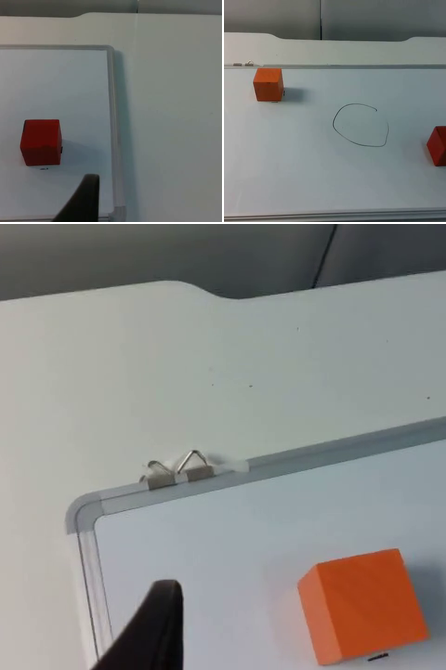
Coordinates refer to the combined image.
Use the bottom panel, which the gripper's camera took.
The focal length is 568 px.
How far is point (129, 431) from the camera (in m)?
0.406
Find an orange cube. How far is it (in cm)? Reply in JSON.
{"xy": [361, 605], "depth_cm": 30.1}
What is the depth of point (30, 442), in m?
0.396
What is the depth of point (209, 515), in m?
0.377
